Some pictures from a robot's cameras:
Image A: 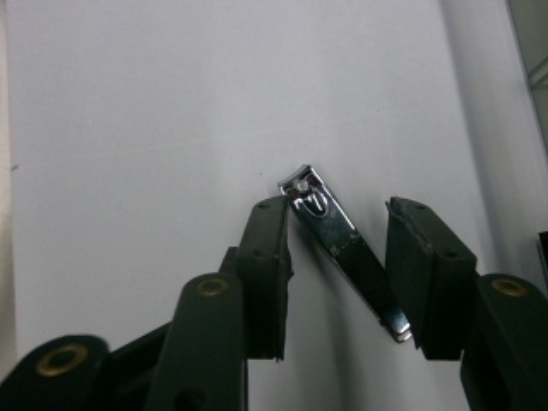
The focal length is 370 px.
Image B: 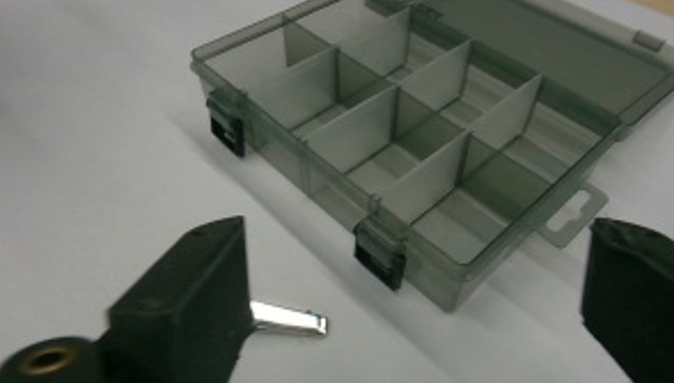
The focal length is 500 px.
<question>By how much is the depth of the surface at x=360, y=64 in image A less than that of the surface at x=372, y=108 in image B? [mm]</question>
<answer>140 mm</answer>
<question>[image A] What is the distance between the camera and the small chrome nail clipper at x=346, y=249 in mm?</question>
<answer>106 mm</answer>
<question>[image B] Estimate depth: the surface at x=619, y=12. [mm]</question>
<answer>387 mm</answer>
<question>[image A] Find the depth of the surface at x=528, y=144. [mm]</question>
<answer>108 mm</answer>
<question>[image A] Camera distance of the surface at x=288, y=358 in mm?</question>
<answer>107 mm</answer>
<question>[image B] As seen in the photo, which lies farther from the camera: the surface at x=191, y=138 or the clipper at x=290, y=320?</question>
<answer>the surface at x=191, y=138</answer>
